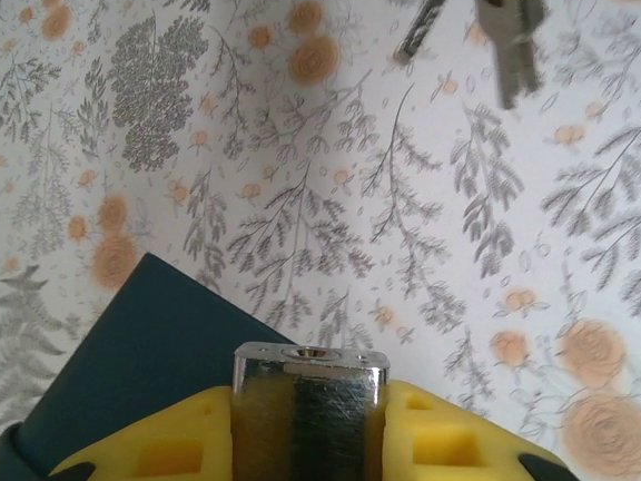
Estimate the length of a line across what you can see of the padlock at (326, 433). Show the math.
Actual size ≈ 2.5 cm
Endpoints: (232, 427), (382, 438)
Size in pixels = √((382 - 232)² + (438 - 427)²) = 150 px
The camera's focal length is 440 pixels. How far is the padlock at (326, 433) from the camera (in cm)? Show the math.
Depth = focal length × actual size / size in pixels = 440 × 2.5 / 150 = 7.3 cm
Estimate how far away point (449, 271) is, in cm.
25.4
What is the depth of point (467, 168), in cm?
26.3
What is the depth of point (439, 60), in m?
0.284
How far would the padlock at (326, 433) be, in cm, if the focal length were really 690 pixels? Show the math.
Depth = focal length × actual size / size in pixels = 690 × 2.5 / 150 = 11.5 cm
